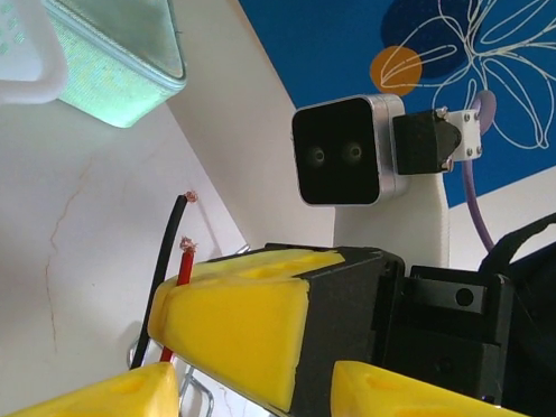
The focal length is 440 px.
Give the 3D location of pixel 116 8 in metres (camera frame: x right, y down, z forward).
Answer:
(-0.145, -0.179, 0.388)

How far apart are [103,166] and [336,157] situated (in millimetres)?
309

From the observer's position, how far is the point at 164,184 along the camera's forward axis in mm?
492

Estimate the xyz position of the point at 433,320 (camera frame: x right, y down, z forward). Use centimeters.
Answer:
(5.4, 3.9, 15.6)

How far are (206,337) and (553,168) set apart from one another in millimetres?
558

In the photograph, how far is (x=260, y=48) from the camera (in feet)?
1.947

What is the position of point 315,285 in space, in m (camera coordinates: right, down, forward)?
(0.010, 0.021, 0.121)

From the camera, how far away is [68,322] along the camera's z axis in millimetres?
318

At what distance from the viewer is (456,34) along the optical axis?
1.738 feet

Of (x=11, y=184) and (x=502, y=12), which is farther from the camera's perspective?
(x=502, y=12)

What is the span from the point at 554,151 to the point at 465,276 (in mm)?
472

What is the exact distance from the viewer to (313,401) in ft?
0.393

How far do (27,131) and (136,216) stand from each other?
0.411ft

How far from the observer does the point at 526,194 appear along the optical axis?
1.839 feet

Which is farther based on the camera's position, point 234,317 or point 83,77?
point 83,77

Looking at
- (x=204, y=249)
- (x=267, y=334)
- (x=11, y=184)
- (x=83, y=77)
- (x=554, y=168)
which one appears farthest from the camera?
(x=554, y=168)

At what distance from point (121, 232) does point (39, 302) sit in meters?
0.113

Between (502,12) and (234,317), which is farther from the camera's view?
(502,12)

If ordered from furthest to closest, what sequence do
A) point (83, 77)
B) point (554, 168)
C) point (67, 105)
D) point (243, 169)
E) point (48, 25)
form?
point (243, 169), point (554, 168), point (67, 105), point (83, 77), point (48, 25)

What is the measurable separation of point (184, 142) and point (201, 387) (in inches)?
11.94

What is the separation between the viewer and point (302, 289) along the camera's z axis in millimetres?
117

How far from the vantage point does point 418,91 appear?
55.9 cm

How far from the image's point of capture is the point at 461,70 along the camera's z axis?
1.771ft
